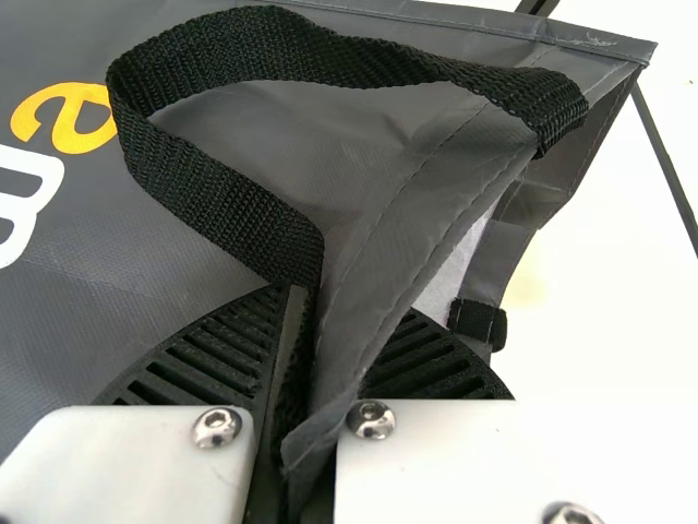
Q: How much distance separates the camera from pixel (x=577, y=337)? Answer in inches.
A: 14.9
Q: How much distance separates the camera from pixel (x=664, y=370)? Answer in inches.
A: 15.0
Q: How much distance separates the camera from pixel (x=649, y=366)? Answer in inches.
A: 15.0
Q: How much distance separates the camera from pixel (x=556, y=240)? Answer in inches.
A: 16.0
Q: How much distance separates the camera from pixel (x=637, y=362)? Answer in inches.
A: 14.9
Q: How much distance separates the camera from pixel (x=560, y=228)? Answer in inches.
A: 16.2
